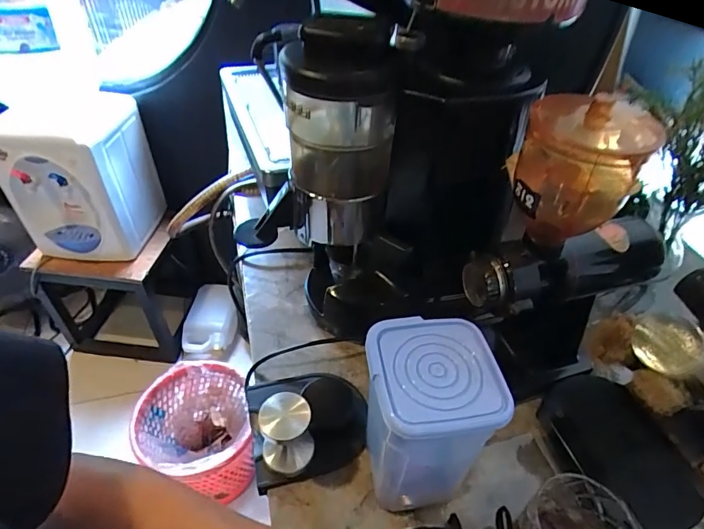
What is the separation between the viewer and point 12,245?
1547mm

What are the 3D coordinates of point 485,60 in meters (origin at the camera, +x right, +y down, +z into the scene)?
(0.132, -0.202, 0.437)

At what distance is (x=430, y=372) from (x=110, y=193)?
3.779 feet

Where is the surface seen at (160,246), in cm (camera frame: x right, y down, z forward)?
(-62.1, -5.8, 142.7)

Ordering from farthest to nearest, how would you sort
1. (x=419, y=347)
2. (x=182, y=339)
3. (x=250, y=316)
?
(x=182, y=339) → (x=250, y=316) → (x=419, y=347)

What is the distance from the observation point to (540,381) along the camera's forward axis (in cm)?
56.5

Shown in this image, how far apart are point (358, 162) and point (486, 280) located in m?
0.181

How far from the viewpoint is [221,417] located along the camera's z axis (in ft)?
4.473

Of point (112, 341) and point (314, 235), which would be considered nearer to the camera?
point (314, 235)

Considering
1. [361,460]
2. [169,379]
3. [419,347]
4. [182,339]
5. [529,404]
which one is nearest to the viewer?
[419,347]

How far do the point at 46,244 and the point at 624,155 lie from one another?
152.4 centimetres

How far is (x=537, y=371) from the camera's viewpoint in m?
0.575

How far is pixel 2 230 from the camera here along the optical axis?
1.525 metres

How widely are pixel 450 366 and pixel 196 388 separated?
1.146 m

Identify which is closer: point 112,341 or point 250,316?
point 250,316

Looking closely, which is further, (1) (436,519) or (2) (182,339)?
(2) (182,339)

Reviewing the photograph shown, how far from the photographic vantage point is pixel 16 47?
0.948 metres

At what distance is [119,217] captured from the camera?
4.114ft

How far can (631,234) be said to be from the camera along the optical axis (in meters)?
0.495

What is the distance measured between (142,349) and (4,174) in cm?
76.9

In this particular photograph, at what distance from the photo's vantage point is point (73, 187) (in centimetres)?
118.1

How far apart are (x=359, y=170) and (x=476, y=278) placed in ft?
0.559

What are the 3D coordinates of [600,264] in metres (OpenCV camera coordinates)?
(0.275, 0.000, 0.489)
